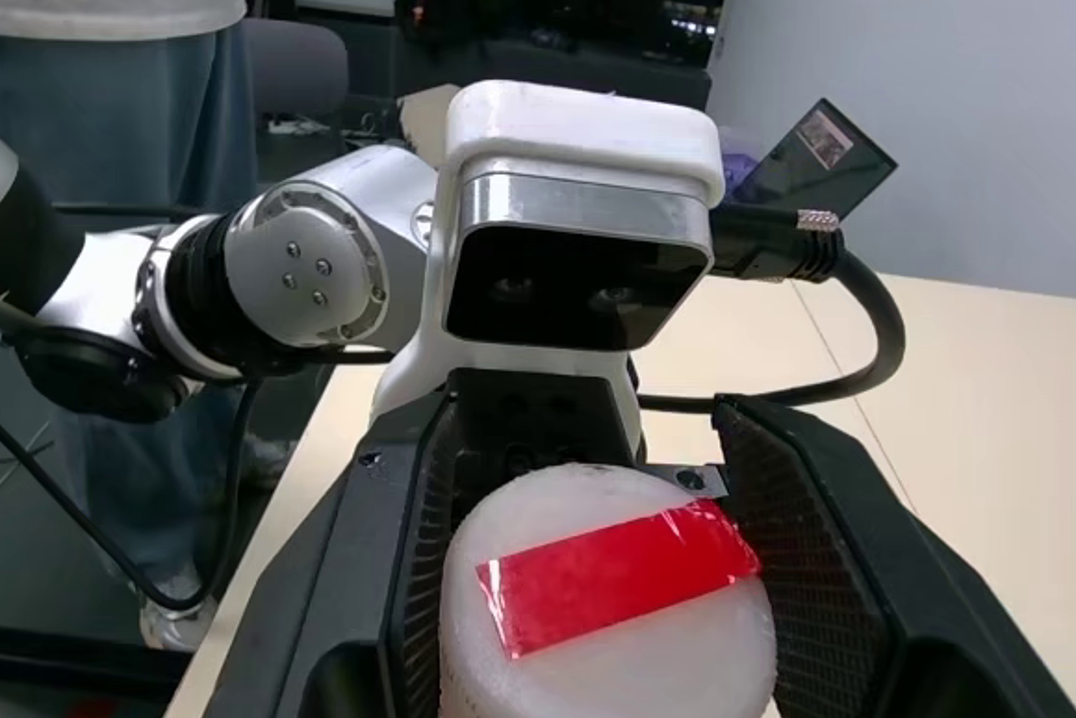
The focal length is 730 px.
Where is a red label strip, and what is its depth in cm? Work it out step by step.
Location: (553, 592)
Edges: (492, 613), (735, 531)
Apparent size = √((735 - 492)² + (613 - 531)²) = 256 px
Real size ≈ 2.9 cm
Depth = focal length × real size / apparent size = 730 × 2.9 / 256 = 8.3 cm
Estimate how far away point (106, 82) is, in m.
0.62
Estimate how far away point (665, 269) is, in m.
0.12
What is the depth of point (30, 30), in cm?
57.2
